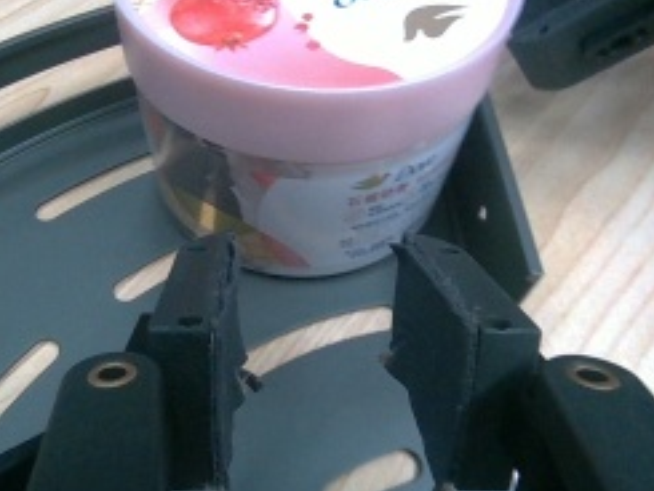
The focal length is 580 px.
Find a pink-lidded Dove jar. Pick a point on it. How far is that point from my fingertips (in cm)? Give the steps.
Where the fingertips would meet: at (313, 303), depth ≈ 11.4 cm
Pink-lidded Dove jar: at (313, 49), depth ≈ 11.9 cm
Forward = object depth − fingertip depth = 11.9 − 11.4 = 0.5 cm
Right of the fingertips ≈ 0.0 cm
Down from the fingertips ≈ -5.2 cm
Total distance = √(forward² + right² + down²) = √(0.5² + 0.0² + (-5.2)²) = 5.2 cm
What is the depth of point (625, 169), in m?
0.199
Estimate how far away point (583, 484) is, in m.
0.058
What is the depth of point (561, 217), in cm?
18.7
